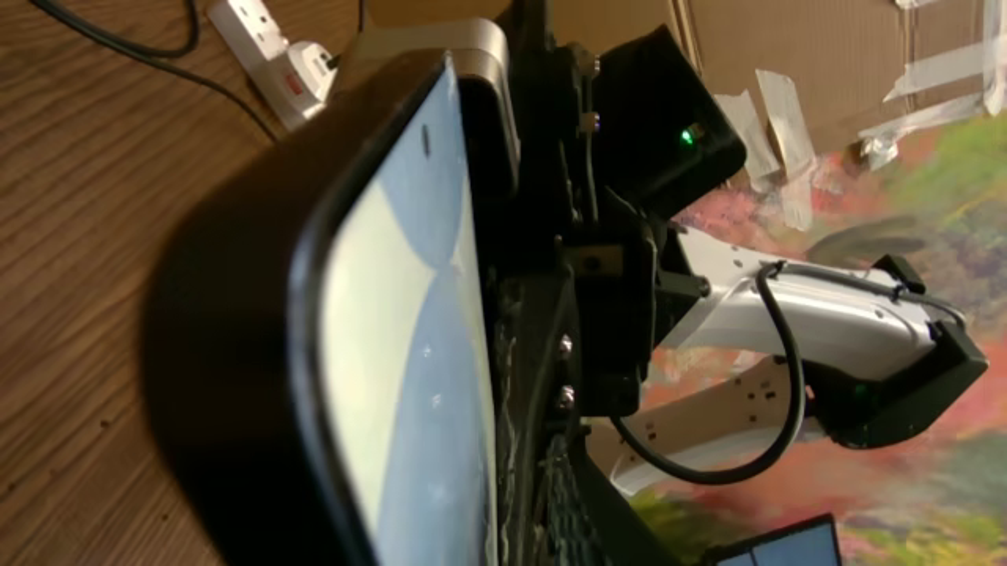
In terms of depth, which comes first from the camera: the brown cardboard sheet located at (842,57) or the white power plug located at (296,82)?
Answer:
the white power plug
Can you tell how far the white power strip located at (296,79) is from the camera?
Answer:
roughly 43.4 centimetres
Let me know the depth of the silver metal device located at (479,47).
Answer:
roughly 11.5 centimetres
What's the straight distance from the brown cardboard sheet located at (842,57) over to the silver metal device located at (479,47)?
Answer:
roughly 91.0 centimetres
